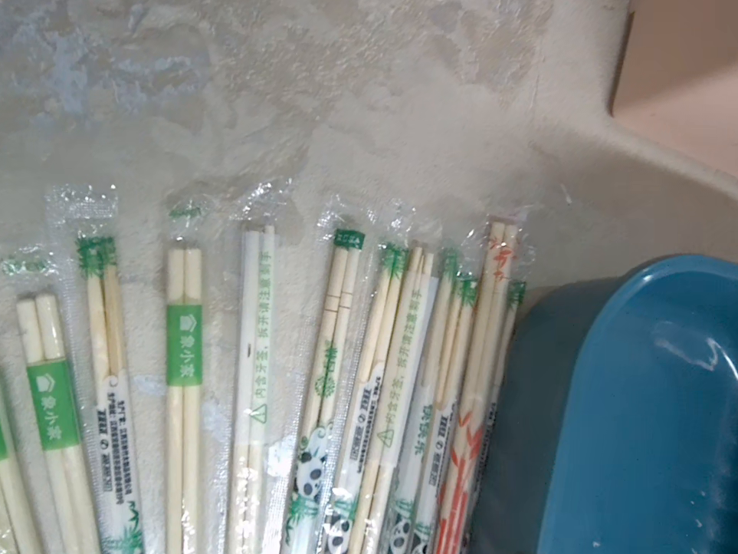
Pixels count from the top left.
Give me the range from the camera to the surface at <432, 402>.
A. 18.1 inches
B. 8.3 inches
B
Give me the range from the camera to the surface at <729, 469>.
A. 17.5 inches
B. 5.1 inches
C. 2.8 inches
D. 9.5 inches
D
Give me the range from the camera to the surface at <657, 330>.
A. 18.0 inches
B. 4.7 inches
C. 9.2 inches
C
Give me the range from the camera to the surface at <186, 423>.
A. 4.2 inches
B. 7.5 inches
B
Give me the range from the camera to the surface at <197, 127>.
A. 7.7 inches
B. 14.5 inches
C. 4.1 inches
A
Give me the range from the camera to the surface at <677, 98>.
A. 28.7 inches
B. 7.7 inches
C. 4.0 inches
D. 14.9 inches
B
